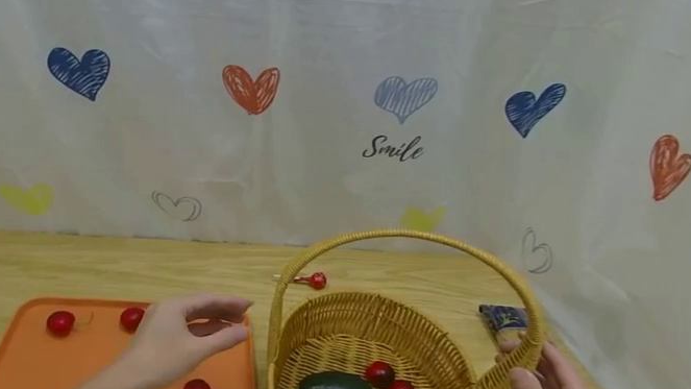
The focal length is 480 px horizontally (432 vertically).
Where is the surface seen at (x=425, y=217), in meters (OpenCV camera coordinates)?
(0.123, 0.042, 0.827)

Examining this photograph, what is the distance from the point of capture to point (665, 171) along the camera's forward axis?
63.8 cm

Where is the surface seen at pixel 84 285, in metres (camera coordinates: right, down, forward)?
(-0.362, 0.142, 0.621)

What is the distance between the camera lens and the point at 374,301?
65.7cm

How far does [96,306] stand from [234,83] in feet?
1.207

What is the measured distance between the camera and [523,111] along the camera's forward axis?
2.373 ft

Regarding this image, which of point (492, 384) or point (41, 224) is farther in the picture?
point (41, 224)

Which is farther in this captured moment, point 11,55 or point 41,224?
point 41,224

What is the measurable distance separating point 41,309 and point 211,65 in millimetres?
407

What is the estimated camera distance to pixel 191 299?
42.0 centimetres

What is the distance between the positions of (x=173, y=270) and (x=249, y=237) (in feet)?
0.466

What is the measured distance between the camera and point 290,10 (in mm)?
534

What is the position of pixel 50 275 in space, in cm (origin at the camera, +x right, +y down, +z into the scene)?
(-41.6, 12.9, 62.0)

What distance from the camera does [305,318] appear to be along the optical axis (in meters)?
0.626

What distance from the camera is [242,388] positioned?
553 mm

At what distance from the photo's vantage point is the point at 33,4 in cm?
47.7

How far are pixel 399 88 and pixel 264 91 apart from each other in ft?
0.570

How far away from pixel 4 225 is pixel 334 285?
0.530 meters

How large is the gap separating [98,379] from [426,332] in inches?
16.44

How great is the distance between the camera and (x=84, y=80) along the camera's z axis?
548 mm
